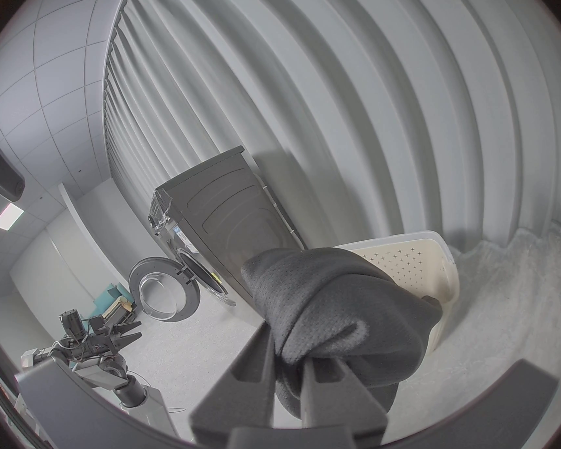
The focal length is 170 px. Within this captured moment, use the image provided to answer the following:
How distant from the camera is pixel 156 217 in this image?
1.779ft

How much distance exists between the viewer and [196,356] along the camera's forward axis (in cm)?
88.6

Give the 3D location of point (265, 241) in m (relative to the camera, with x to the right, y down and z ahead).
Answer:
(-0.063, 0.068, 0.695)

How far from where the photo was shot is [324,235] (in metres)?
0.975

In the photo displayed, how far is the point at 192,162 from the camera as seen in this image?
1093 millimetres

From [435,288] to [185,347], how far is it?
1.560 metres

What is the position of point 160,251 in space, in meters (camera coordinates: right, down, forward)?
(-3.040, 0.669, 3.732)

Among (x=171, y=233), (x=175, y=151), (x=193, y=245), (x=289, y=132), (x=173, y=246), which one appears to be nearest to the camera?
(x=193, y=245)

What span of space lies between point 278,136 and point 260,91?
0.730 feet

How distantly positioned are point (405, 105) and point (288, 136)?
446 mm

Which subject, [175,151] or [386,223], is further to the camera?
[175,151]

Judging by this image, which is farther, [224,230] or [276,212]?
[276,212]

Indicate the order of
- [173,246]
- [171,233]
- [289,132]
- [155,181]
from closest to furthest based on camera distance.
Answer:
1. [171,233]
2. [289,132]
3. [173,246]
4. [155,181]

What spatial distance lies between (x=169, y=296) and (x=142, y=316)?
2.201m

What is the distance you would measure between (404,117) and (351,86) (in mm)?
217

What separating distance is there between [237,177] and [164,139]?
3.305ft

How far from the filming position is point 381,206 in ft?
2.101

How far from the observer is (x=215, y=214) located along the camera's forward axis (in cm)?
56.2

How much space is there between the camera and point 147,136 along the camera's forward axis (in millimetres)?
1188

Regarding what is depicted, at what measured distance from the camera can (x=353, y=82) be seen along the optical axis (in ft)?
1.541

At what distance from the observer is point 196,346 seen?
980mm

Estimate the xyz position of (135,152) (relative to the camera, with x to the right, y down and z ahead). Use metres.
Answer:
(-1.675, -0.837, 1.511)

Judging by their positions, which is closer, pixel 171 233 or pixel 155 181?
pixel 171 233
